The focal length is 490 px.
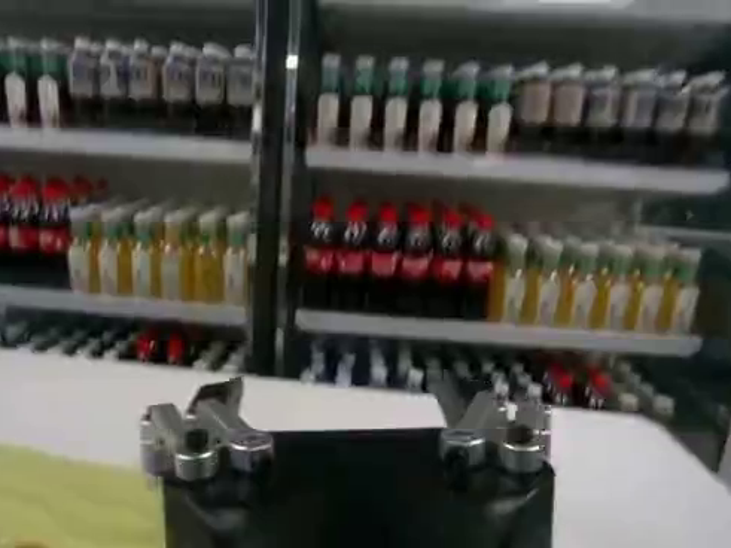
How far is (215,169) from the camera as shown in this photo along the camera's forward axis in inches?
51.58

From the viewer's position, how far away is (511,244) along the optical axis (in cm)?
108.7

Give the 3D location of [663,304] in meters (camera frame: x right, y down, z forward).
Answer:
(0.636, 0.066, 1.097)

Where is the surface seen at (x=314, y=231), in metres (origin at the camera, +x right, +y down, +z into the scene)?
(-0.112, -0.092, 1.073)

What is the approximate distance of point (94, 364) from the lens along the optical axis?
0.563 m

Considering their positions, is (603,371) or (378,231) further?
(603,371)

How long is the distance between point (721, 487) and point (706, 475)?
17 millimetres

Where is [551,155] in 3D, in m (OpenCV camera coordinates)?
(0.397, -0.254, 1.092)

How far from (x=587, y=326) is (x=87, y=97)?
1.206m

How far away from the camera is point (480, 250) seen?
108.4 cm

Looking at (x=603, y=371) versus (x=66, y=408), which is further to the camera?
(x=603, y=371)

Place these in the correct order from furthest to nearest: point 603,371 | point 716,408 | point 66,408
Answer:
1. point 603,371
2. point 716,408
3. point 66,408

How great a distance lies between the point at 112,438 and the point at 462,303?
0.822 meters

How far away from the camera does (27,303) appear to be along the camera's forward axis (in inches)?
41.77

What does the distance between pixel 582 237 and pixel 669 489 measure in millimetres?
824

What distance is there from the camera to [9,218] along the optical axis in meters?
1.052

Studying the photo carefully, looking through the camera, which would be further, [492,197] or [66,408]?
[492,197]

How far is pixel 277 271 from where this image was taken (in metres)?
0.979

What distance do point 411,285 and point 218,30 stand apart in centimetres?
80.0

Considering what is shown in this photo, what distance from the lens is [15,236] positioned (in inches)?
41.42

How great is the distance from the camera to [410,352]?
1257 mm

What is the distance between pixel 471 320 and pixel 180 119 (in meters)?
0.778

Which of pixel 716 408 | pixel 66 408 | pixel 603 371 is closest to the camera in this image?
pixel 66 408
